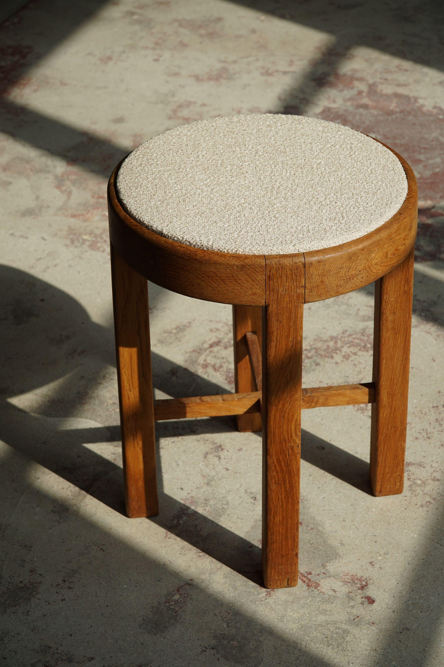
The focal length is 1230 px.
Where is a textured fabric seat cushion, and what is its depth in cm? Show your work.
Pixel: (263, 183)
Opposite edges: (116, 183), (407, 183)
Size in pixels = 407 - 116 = 291 px
True size ≈ 32.9 cm
Distance = focal length · true size / size in pixels = 1230 · 32.9 / 291 = 139.1 cm
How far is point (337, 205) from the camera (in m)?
1.351
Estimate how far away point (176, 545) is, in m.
1.590
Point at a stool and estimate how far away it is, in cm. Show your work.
Pixel: (268, 267)
Opposite edges: (261, 114), (275, 587)
Size in pixels = √((275 - 261)² + (587 - 114)²) = 473 px
True size ≈ 54.2 cm
Distance = focal length · true size / size in pixels = 1230 · 54.2 / 473 = 140.9 cm
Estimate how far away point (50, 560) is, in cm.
156.5
